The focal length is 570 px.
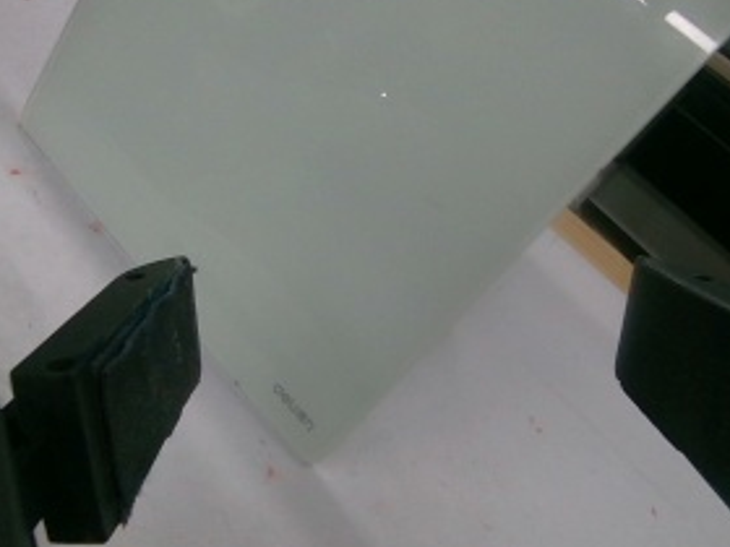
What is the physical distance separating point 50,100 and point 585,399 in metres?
0.311

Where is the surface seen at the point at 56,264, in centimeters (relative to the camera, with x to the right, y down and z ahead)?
(-12.5, -0.4, 22.8)

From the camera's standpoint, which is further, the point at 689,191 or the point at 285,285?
the point at 689,191

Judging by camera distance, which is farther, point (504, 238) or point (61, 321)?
point (61, 321)

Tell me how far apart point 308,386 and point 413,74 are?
0.117 m

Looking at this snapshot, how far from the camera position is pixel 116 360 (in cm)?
6.9

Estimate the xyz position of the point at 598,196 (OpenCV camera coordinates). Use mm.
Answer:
(666, -220, 1615)

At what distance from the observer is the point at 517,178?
175 millimetres

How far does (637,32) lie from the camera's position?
15.8 centimetres

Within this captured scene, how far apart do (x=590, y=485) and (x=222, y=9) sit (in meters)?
0.268

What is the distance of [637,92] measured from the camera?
0.159 metres

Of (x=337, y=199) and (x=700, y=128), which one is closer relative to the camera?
(x=337, y=199)

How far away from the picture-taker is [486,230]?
0.592ft

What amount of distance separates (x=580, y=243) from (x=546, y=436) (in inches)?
8.62

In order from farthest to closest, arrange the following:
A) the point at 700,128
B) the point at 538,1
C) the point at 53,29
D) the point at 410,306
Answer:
1. the point at 700,128
2. the point at 53,29
3. the point at 410,306
4. the point at 538,1

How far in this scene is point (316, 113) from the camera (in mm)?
201

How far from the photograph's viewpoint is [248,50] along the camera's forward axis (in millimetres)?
210

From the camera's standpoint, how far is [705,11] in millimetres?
151

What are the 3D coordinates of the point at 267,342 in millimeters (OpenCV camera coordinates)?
(-38, 26, 218)

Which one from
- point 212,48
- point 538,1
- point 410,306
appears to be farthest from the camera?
point 212,48

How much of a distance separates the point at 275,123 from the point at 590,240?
0.349 meters

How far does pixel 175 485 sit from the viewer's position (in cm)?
19.1

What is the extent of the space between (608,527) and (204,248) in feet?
0.727
